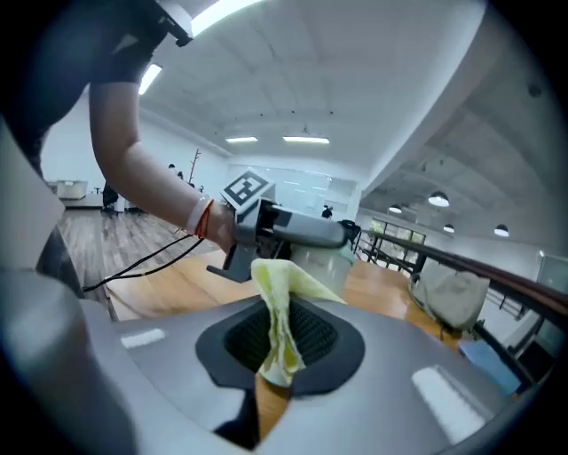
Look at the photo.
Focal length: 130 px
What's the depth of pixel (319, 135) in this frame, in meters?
That's 3.744 m.

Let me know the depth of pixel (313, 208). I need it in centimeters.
Estimated at 431.4 cm.

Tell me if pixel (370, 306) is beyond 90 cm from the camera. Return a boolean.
False

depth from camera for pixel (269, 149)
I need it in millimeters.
That's 4727 mm.

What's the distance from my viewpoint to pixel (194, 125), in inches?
The camera is 130.2 in from pixel (194, 125).

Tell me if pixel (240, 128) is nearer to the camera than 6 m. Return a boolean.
True

